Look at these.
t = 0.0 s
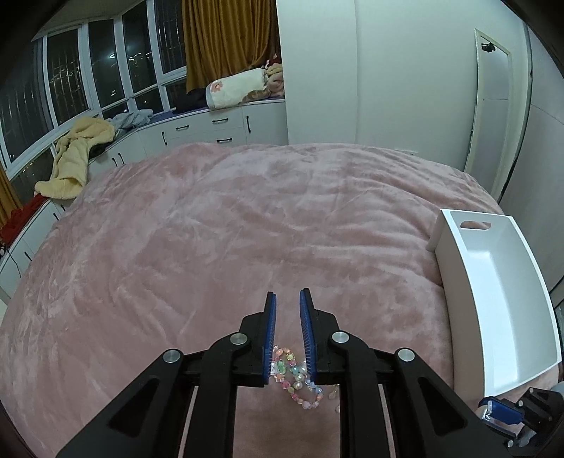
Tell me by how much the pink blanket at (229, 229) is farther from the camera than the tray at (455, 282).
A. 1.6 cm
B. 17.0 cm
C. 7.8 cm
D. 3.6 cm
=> B.
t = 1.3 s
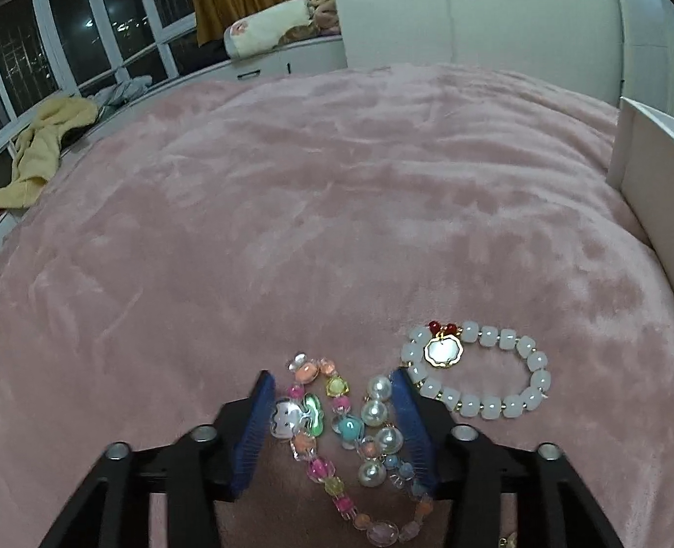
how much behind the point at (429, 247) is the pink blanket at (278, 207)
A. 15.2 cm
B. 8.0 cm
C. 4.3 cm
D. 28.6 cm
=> C.
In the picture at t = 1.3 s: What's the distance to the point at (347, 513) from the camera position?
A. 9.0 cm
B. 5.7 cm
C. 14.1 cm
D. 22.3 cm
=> A.
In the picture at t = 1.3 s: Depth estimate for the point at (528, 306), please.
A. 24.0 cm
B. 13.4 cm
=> B.
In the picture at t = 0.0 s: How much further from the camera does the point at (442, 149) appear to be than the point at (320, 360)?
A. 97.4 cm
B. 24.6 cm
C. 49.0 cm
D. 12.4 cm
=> A.
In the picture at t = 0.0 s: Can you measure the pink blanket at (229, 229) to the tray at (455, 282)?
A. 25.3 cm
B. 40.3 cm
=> B.
